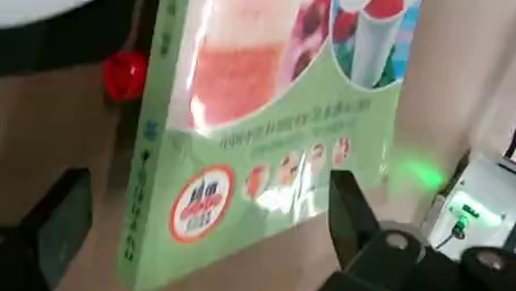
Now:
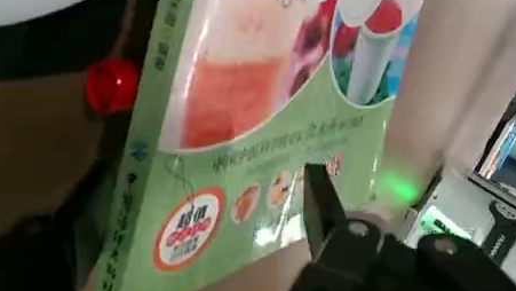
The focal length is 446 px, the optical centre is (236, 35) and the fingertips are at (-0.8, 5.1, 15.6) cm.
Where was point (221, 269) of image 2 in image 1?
[236, 243]
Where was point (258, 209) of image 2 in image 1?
[268, 186]
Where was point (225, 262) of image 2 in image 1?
[240, 237]
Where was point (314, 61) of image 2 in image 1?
[314, 46]
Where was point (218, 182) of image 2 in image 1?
[226, 159]
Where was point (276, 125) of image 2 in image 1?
[280, 107]
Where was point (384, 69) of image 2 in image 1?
[389, 53]
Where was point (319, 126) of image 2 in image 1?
[325, 109]
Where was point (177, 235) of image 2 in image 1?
[190, 209]
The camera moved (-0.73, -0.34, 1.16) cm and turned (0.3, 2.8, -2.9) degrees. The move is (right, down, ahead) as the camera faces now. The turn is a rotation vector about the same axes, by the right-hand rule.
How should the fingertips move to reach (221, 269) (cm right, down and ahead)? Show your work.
Match in image 1: (236, 243)
Lens distortion: small
Without the rotation = (236, 243) rotated by (-0.3, -2.8, 2.9) degrees = (204, 245)
Parallax in y = 245 - 269 = -24 px
Pixels from centre = 245 - 35 = 210 px
Depth = (focal length * move down - pixels from centre * move ahead) / parallax = (446 * (-0.34) - 210 * 1.16) / (-24) = (-151.64 - 243.6) / (-24) = -395.24 / (-24) = 16.5 cm
Right of the camera = (x - centre x) * depth / focal length = (221 - 236) * 16.5 / 446 = -0.6 cm
Down from the camera = (y - centre y) * depth / focal length = (269 - 35) * 16.5 / 446 = 8.7 cm
From the fingertips = (right, down, depth) - fingertips = (-0.6, 8.7, 16.5) - (-0.8, 5.1, 15.6) = (0.2, 3.6, 0.9) cm
Between the fingers? no
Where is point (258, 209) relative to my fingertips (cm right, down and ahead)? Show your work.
Match in image 1: (268, 186)
Lens distortion: small
Without the rotation = (268, 186) rotated by (-0.3, -2.8, 2.9) degrees = (238, 189)
Parallax in x = 238 - 258 = -20 px
Pixels from centre = 238 - 236 = 2 px
Depth = (focal length * move right - pixels from centre * move ahead) / parallax = (446 * (-0.73) - 2 * 1.16) / (-20) = (-325.58 - 2.32) / (-20) = -327.9 / (-20) = 16.4 cm
Right of the camera = (x - centre x) * depth / focal length = (258 - 236) * 16.4 / 446 = 0.8 cm
Down from the camera = (y - centre y) * depth / focal length = (209 - 35) * 16.4 / 446 = 6.4 cm
From the fingertips = (right, down, depth) - fingertips = (0.8, 6.4, 16.4) - (-0.8, 5.1, 15.6) = (1.6, 1.3, 0.8) cm
Between the fingers? maybe
